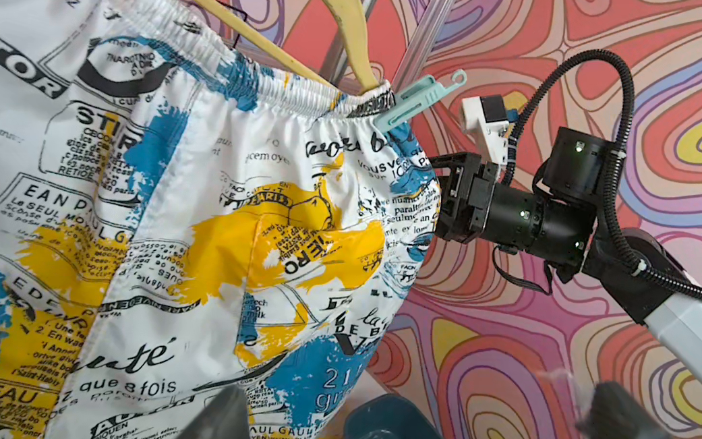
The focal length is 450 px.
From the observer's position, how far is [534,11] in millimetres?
735

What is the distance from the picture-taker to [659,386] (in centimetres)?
66.3

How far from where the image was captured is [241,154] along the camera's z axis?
27.2 centimetres

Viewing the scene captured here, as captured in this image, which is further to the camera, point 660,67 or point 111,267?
point 660,67

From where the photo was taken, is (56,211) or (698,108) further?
(698,108)

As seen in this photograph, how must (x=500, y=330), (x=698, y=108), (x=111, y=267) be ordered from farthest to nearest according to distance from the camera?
(x=500, y=330), (x=698, y=108), (x=111, y=267)

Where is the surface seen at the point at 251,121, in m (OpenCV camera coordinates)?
(-0.055, -0.055, 0.270)

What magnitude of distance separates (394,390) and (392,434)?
0.16m

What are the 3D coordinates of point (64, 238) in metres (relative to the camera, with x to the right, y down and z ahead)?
(-0.143, 0.006, 0.259)

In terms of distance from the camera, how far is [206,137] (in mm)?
262

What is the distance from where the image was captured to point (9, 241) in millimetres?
253

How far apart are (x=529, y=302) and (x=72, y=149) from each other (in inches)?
28.38

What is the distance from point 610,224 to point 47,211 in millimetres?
427

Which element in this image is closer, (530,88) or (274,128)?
(274,128)

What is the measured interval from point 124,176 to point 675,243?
72.0 cm

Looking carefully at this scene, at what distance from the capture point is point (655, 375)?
66.5 cm

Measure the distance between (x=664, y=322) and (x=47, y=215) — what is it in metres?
0.46

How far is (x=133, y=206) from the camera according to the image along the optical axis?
257 millimetres

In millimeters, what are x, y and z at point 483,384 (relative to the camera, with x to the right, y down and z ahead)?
(249, 279, 847)

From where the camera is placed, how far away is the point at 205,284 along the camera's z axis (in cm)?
28.9

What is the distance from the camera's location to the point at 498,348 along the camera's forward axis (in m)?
0.82

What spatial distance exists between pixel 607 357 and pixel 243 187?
67.8cm

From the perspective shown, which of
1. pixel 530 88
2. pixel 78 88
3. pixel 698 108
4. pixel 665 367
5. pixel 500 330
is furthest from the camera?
pixel 500 330
